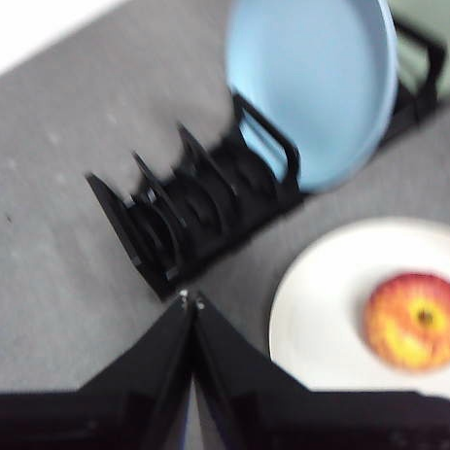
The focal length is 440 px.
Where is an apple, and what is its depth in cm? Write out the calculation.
Location: (419, 324)
Opposite edges: (418, 273), (418, 369)
Span in the image = 369 - 273 = 96 px
Physical span: about 6.5 cm
Depth = focal length * physical span / span in the image = 440 * 6.5 / 96 = 29.8 cm
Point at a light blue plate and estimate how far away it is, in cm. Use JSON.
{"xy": [311, 51], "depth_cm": 39.6}
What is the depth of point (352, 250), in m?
0.39
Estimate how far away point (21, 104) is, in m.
0.65
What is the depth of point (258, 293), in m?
0.41
